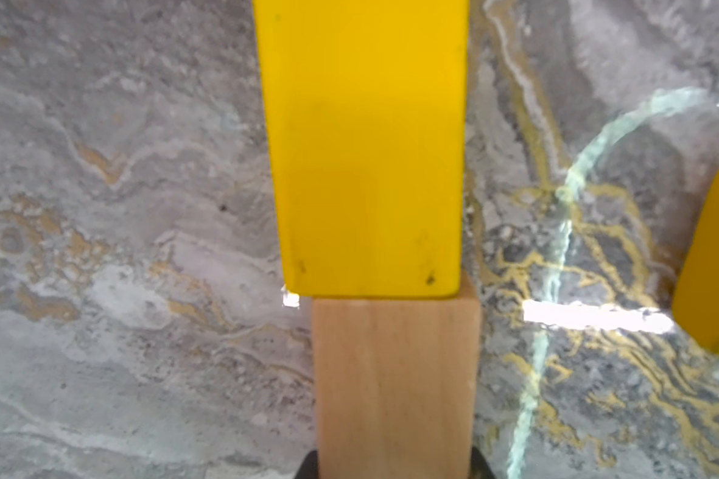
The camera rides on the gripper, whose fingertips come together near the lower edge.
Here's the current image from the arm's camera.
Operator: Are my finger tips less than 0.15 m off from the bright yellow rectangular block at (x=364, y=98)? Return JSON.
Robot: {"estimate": true}
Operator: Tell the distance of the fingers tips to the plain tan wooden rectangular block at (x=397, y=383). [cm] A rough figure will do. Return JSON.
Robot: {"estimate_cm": 3}
